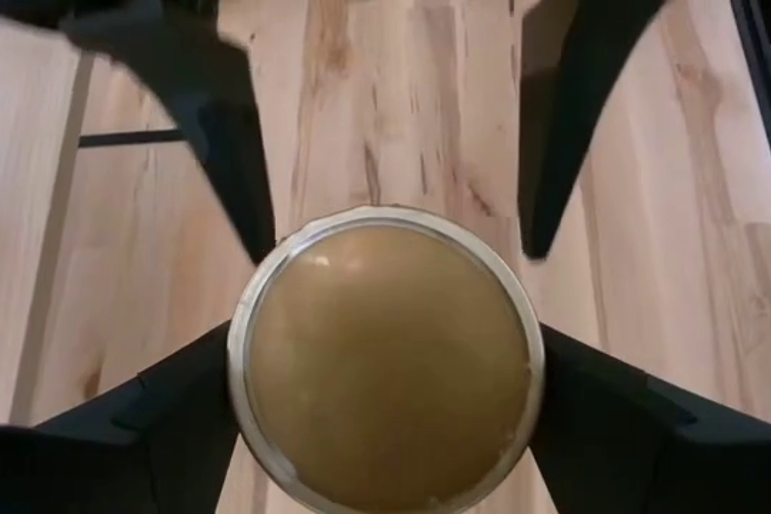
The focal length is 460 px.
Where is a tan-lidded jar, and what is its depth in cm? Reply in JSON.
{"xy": [387, 354], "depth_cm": 8.9}
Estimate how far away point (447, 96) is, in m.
0.389
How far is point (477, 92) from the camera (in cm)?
38.7
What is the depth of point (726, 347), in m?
0.306
